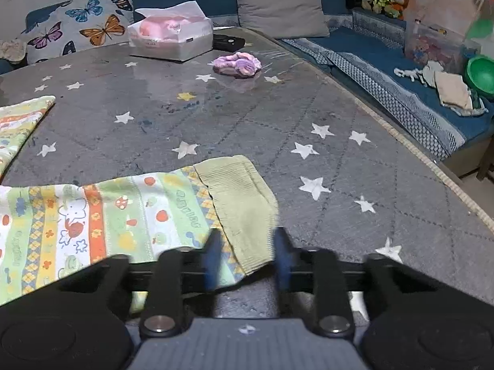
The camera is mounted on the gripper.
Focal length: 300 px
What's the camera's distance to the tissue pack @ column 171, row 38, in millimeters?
407mm
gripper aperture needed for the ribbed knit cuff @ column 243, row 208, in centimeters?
4.0cm
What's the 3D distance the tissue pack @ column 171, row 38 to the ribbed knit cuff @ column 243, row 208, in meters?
0.328m
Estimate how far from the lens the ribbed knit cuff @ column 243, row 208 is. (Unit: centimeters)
18.8cm
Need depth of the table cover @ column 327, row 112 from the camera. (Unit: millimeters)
309mm
